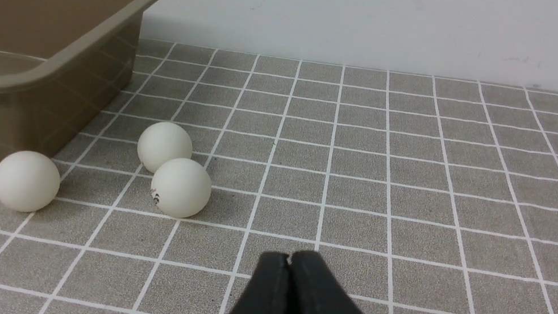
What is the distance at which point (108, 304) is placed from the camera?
0.294 m

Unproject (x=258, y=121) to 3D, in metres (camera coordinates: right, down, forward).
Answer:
(-0.019, -0.032, 0.466)

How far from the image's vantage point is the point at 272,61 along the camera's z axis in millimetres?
570

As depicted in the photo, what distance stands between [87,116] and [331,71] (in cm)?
26.0

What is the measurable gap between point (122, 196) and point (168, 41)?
270 millimetres

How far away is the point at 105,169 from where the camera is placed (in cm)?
39.2

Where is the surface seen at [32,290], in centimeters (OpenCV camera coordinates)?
(-14.2, 7.7, 29.7)

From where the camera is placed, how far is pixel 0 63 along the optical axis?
0.510 meters

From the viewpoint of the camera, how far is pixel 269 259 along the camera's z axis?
0.110 metres

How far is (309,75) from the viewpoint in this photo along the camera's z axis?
55.1cm

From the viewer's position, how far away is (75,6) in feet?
1.589

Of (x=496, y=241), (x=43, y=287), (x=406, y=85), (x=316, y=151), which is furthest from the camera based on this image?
(x=406, y=85)

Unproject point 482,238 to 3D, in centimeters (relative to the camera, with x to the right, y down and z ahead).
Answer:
(14.3, 5.7, 36.6)

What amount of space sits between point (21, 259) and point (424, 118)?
0.361 m

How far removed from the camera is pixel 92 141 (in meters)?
0.420

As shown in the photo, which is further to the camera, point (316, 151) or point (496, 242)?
point (316, 151)

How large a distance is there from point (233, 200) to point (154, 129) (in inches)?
3.09

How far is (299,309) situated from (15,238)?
0.289 metres

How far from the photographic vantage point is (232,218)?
1.179 ft

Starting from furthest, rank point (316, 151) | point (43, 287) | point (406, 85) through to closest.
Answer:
point (406, 85)
point (316, 151)
point (43, 287)

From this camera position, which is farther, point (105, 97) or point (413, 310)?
point (105, 97)

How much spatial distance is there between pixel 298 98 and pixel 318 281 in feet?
1.365

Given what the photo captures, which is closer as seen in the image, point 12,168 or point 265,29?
point 12,168
